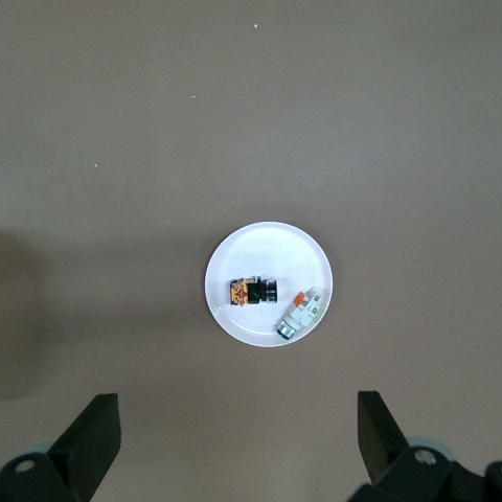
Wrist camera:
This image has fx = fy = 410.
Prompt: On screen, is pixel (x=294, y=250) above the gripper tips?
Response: Yes.

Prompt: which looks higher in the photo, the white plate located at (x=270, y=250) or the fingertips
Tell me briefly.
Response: In the photo, the white plate located at (x=270, y=250) appears higher than the fingertips.

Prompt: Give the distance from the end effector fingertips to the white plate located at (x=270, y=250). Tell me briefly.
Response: 43.3 cm in a straight line.

